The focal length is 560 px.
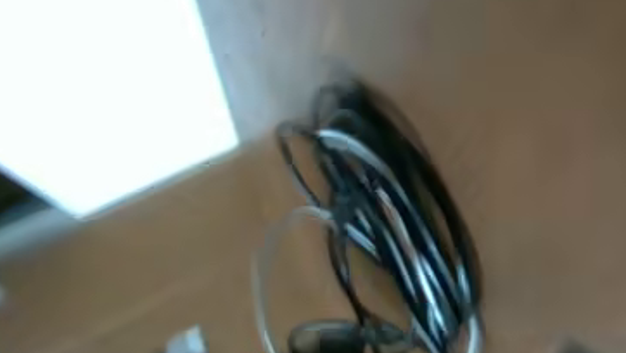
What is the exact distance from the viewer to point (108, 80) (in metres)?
0.811

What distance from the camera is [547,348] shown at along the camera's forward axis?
180mm

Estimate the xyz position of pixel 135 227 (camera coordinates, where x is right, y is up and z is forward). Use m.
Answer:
(-0.339, -0.100, 1.124)

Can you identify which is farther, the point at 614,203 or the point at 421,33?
the point at 421,33

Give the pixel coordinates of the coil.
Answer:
[402, 241]

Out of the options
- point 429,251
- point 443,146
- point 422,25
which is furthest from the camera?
point 429,251

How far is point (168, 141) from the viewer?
3.490 feet

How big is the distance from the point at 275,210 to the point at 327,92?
70.6cm

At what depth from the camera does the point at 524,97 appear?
127 mm

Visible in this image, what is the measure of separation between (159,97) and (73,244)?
378mm

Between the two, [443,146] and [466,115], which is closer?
[466,115]

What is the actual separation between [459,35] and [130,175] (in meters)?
1.040

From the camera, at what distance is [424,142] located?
0.200 m

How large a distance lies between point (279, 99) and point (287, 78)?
2.86 inches

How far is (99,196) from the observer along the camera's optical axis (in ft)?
3.642

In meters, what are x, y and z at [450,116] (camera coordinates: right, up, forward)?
(0.043, 0.018, 0.170)

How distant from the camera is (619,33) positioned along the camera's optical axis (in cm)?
9.2

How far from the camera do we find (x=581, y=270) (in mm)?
138
